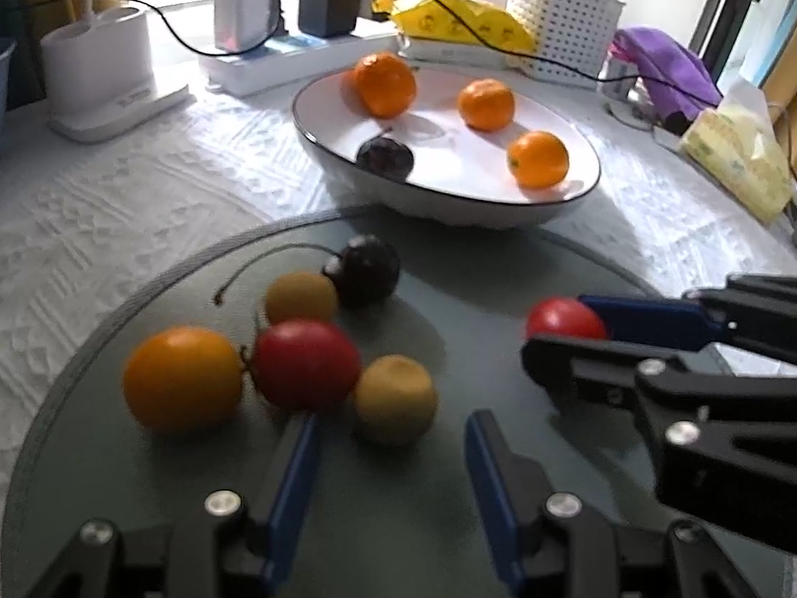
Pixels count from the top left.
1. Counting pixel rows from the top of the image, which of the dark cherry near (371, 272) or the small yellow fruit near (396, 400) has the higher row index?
The small yellow fruit.
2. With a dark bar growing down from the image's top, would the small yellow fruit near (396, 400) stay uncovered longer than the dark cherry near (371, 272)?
Yes.
